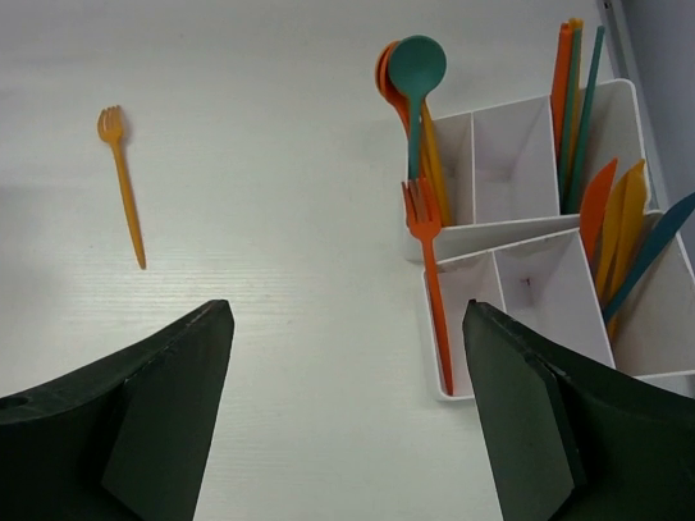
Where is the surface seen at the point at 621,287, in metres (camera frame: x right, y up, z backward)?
(0.176, -0.017, -0.323)

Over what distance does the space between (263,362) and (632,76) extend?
45.3 cm

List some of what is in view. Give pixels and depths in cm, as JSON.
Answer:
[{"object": "white organizer", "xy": [510, 233], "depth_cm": 34.3}]

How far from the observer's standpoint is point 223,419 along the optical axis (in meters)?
0.403

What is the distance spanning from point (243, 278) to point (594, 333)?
0.274m

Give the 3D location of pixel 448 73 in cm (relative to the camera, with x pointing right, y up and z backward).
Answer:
(10.0, 18.4, -49.0)

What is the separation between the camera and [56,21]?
53.1cm

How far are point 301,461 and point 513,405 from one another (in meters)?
0.320

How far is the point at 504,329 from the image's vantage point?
0.375ft

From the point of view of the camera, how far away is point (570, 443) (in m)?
0.079

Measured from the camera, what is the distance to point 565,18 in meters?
0.504

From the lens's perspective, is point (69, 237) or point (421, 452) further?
point (69, 237)

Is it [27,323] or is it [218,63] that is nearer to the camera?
[27,323]

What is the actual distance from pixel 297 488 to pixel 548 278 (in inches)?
9.67

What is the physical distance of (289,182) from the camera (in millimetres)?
462

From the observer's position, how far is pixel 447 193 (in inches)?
17.53

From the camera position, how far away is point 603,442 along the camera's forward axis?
0.068m

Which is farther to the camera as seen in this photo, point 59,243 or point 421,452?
point 59,243
